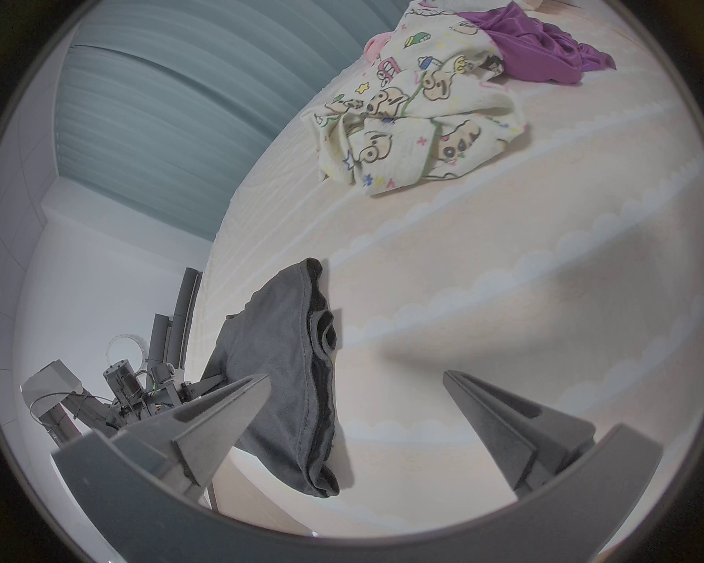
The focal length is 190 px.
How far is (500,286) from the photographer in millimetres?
94

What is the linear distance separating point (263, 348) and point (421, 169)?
0.25 m

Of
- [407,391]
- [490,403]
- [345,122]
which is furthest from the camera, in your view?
[345,122]

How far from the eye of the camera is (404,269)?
0.14m

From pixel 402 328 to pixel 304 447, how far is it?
0.13m

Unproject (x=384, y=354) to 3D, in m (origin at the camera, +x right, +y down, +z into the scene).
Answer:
(0.024, 0.053, 0.131)

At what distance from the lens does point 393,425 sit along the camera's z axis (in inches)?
4.28

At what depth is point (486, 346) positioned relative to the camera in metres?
0.09

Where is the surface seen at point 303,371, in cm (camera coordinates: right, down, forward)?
(-4.3, 8.0, 15.8)

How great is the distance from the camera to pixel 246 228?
521 millimetres

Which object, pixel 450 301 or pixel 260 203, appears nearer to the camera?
pixel 450 301

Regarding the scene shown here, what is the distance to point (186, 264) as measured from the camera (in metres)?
1.85

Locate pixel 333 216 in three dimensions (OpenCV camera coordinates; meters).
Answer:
(-0.022, -0.078, 0.223)

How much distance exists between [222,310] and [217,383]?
23.7 cm

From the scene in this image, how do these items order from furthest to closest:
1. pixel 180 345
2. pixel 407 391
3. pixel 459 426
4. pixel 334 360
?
pixel 180 345 > pixel 334 360 > pixel 407 391 > pixel 459 426

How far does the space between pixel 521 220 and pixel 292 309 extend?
0.20m

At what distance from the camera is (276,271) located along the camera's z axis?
28.2cm

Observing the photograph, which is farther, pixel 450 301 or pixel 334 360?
pixel 334 360

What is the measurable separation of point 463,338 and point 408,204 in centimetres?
11.5

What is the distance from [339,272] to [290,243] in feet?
0.43

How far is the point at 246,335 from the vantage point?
259 millimetres

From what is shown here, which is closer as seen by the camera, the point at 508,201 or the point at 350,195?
the point at 508,201

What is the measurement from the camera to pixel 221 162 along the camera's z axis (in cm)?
128.6
